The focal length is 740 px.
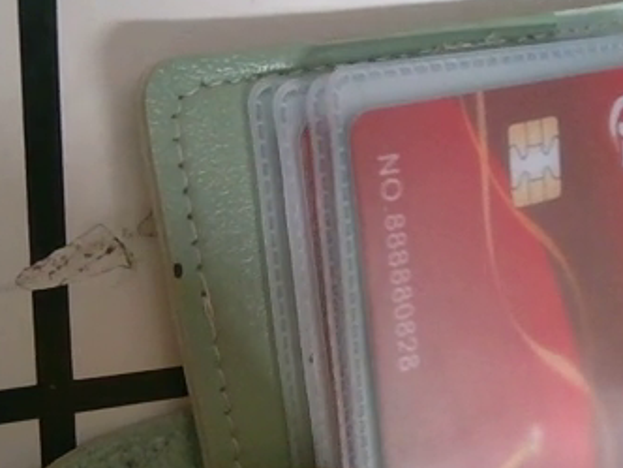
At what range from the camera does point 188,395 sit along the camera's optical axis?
91 millimetres

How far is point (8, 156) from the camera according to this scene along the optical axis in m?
0.08

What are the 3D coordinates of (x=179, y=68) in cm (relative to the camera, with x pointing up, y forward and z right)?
(1.9, 8.5, -1.5)

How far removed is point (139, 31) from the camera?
8.2 centimetres

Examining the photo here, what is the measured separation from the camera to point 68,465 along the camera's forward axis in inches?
3.37

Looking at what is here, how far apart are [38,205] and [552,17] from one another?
0.244 feet

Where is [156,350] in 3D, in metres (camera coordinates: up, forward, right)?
(-0.014, 0.088, -0.018)

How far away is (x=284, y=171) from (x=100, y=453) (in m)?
0.04

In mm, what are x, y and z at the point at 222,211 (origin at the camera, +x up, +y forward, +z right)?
(3, 89, -11)

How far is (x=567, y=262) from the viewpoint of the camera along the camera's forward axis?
10.3cm

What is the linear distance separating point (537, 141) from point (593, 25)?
0.03 meters

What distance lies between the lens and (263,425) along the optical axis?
92 millimetres

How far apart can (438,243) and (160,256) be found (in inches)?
1.34

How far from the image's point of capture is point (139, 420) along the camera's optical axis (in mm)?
89

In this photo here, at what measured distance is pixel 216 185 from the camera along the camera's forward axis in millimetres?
88

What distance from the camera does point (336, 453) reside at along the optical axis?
9.3 cm
